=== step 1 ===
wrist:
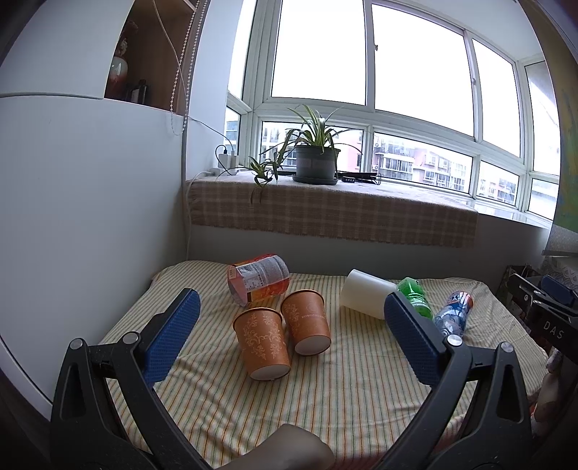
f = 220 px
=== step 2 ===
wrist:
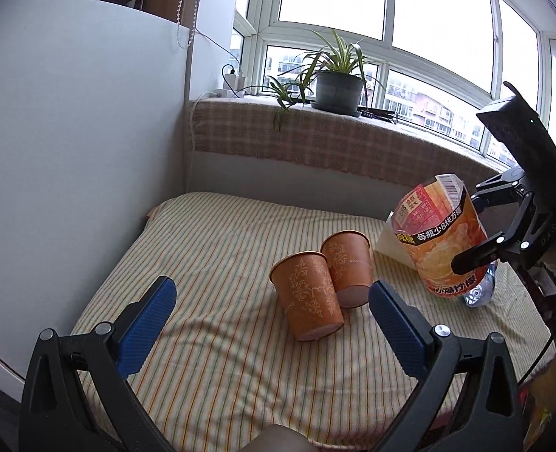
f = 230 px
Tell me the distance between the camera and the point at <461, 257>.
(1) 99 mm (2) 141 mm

2

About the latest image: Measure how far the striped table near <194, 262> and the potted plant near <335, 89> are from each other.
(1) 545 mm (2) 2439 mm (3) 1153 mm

1

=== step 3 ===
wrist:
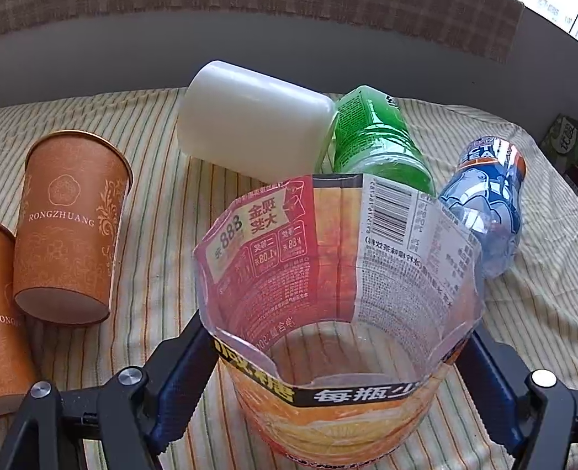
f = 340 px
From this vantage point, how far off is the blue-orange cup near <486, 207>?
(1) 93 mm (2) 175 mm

2

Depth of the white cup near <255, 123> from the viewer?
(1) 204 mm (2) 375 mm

1

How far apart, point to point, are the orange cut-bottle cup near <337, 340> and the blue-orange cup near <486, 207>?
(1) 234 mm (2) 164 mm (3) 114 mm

3

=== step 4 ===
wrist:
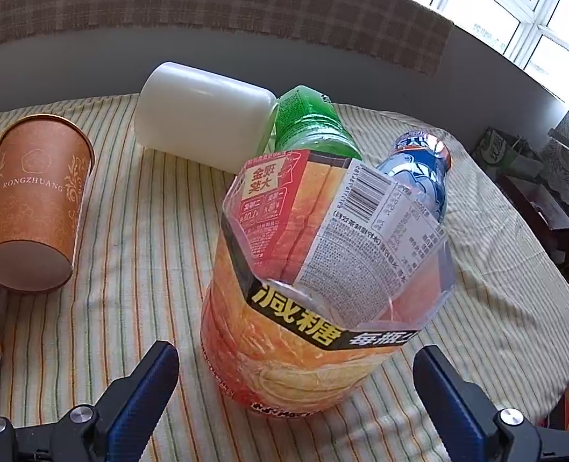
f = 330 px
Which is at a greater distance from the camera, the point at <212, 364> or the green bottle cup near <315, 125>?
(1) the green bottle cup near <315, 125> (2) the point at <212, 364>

1

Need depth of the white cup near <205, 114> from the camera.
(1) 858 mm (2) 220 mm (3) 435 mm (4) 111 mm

2

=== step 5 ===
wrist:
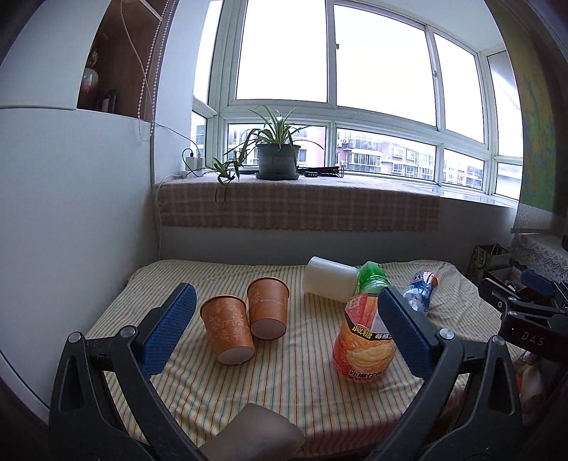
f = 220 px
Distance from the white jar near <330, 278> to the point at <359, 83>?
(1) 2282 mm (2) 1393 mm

2

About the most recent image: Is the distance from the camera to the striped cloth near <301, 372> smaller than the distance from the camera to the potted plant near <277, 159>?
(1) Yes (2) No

1

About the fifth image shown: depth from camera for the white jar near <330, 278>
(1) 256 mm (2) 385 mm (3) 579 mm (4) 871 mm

2

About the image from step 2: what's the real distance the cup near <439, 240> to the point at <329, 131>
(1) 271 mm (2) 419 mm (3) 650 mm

2

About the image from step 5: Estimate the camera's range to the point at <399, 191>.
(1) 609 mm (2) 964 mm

1

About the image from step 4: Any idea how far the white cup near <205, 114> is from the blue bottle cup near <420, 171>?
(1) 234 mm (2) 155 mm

2

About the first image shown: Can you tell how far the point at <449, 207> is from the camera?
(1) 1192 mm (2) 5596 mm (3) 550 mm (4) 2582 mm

3

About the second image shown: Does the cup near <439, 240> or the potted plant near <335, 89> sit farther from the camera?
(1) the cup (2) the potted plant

2

